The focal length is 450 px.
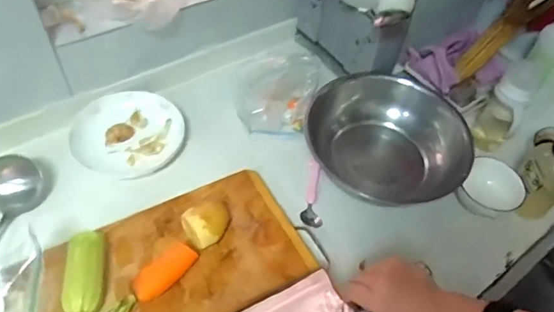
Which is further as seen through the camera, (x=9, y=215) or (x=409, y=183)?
(x=409, y=183)

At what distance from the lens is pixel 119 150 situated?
818 mm

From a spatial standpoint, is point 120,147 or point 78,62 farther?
point 78,62

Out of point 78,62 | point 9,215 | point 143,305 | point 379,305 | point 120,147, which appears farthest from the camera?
point 78,62

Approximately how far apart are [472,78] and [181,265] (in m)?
0.629

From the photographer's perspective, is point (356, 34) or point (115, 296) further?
point (356, 34)

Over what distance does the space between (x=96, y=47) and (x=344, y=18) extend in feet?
1.857

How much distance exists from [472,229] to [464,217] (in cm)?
2.3

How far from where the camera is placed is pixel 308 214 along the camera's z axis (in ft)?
2.532

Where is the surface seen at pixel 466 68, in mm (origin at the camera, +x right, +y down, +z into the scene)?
(366, -168, 852)

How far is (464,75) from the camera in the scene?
855mm

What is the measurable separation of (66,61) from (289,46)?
0.481 m

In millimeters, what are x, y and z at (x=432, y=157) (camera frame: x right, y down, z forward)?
(288, 3, 828)

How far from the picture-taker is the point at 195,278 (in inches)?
26.65

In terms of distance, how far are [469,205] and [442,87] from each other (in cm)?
21.7

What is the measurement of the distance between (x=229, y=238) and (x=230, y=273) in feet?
0.187

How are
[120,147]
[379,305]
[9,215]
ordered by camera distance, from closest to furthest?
[379,305], [9,215], [120,147]

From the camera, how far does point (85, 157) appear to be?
0.779 m

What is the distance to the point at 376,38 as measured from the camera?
2.678 feet

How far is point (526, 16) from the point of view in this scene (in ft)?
2.569

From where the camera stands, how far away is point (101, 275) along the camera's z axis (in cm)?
63.6

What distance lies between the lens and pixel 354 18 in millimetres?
831

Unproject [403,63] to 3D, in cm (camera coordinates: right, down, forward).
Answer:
(25.7, -18.8, 90.4)
